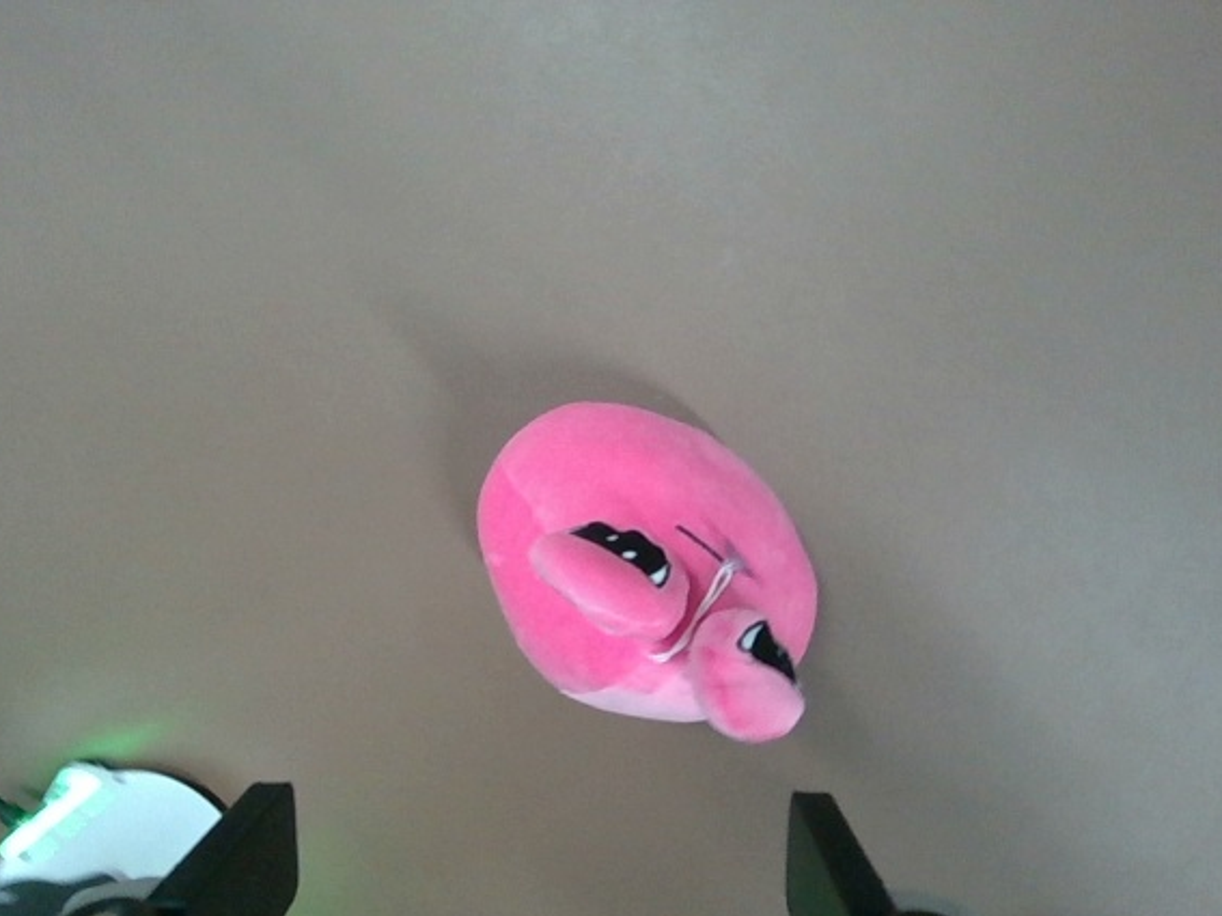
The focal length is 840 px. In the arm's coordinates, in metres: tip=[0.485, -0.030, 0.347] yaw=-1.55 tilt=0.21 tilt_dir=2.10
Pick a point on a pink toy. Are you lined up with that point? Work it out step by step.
Pink toy: at (647, 565)
Spot straight below the gripper: (639, 618)
Error right in the image ≈ 0.000 m
Error up in the image ≈ 0.014 m
Image right, in the arm's axes = (cos(yaw), sin(yaw)) = (cos(-1.55), sin(-1.55)) = (0.021, -1.000)
Image up, in the arm's axes = (-sin(yaw), cos(yaw)) = (1.000, 0.021)
Move = error right × image right + error up × image up = 0.000 × (0.021, -1.000) + 0.014 × (1.000, 0.021) = (0.014, 0.000) m
New position = tip + move = (0.485, -0.030) + (0.014, 0.000) = (0.499, -0.030) m
Length of the move = √(0.014² + 0.000²) = 0.014 m
Lined up (within 0.02 m)? 0.014 < 0.02, so yes
